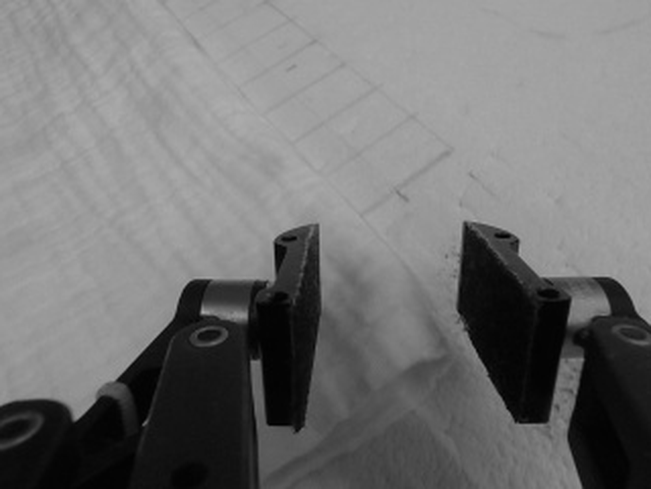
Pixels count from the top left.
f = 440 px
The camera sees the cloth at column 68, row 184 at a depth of 6 inches.
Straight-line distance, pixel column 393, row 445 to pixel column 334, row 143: 4 inches.
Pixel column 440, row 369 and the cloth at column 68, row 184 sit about 6 inches from each other.
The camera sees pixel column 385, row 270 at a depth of 4 inches.
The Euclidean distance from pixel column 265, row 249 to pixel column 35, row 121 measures 5 inches.
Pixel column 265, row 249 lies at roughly 5 inches from the camera.
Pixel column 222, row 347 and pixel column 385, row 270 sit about 2 inches from each other.
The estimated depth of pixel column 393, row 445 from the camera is 4 inches.
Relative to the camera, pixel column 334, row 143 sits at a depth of 6 inches.
